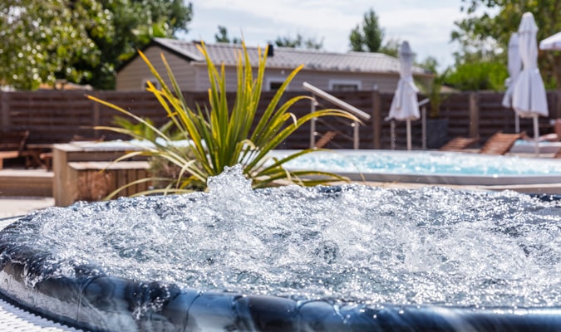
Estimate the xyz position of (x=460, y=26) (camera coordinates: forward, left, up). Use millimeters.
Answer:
(24922, -6419, 4977)

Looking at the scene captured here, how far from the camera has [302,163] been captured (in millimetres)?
8836

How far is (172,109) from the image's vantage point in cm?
1553

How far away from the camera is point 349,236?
122 inches

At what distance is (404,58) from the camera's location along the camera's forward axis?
12188mm

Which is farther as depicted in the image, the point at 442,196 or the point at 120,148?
the point at 120,148

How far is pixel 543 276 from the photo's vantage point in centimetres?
256

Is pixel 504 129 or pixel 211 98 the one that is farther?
pixel 504 129

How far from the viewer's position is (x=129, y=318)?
1.91 m

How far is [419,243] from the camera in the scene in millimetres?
2965

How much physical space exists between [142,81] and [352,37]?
17660 mm

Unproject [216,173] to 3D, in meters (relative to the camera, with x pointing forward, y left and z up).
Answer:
(5.21, 0.48, -0.05)

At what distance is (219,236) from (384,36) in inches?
1379

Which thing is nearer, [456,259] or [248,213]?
[456,259]

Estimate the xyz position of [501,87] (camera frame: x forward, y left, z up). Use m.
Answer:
(23.78, -7.54, 2.68)

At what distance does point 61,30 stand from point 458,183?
1281 centimetres

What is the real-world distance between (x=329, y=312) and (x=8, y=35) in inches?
616

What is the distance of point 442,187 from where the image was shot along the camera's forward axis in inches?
168

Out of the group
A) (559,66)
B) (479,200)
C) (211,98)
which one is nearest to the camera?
(479,200)

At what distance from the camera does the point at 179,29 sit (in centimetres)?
3334

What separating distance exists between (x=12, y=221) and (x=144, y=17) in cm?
2417

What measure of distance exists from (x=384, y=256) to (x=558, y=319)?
128 cm

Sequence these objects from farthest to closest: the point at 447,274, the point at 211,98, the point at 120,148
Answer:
the point at 120,148, the point at 211,98, the point at 447,274
